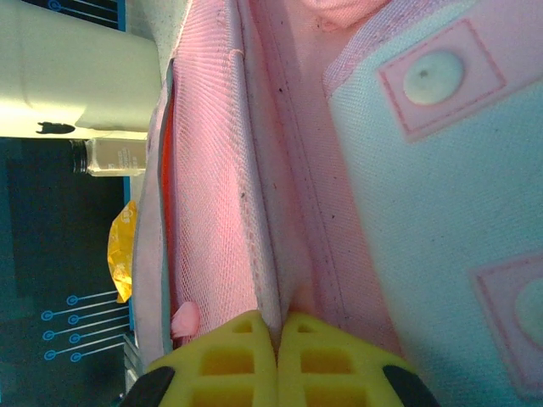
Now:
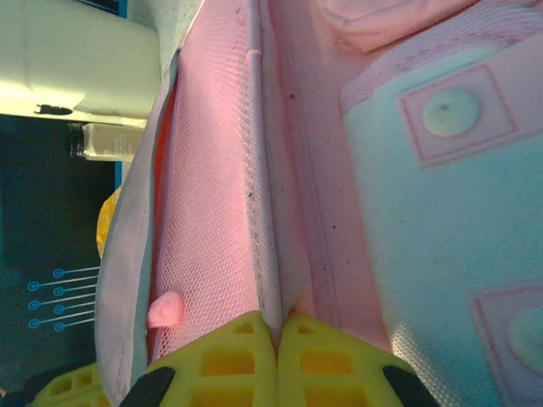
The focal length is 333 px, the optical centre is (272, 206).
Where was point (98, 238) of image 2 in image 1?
[109, 259]
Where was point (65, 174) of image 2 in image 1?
[73, 197]
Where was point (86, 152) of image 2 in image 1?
[89, 167]
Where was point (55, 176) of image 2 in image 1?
[63, 200]
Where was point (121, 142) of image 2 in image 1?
[125, 155]
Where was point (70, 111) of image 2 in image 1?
[73, 128]
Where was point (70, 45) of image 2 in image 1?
[68, 60]
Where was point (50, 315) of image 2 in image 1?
[66, 345]
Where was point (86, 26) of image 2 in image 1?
[83, 40]
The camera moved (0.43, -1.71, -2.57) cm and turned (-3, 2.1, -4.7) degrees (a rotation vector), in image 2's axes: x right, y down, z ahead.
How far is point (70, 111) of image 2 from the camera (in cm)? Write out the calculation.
In image 1: (73, 128)
Lens distortion: small
With the camera's turn undone = (73, 128) rotated by (3, -2.1, 4.7) degrees = (61, 90)
Shift in y = 90 - 111 = -21 px
Pixels from centre = 90 - 206 = -116 px
Depth = (focal length * move down - pixels from centre * move ahead) / shift = (333 * (-1.71) - (-116) * (-2.57)) / (-21) = (-569.43 - 298.12) / (-21) = -867.55 / (-21) = 41.3 cm
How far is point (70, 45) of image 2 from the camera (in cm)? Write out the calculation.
In image 1: (68, 60)
Lens distortion: small
With the camera's turn undone = (68, 60) rotated by (3, -2.1, 4.7) degrees = (59, 17)
Shift in y = 17 - 45 = -28 px
Pixels from centre = 17 - 206 = -189 px
Depth = (focal length * move down - pixels from centre * move ahead) / shift = (333 * (-1.71) - (-189) * (-2.57)) / (-28) = (-569.43 - 485.73) / (-28) = -1055.16 / (-28) = 37.7 cm
